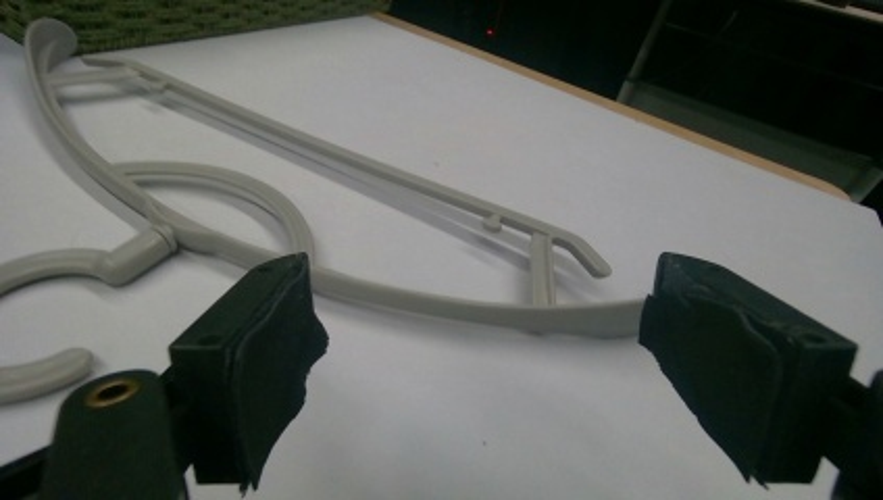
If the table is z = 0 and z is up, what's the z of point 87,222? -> 0.0 cm
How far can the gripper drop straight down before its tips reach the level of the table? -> 6.9 cm
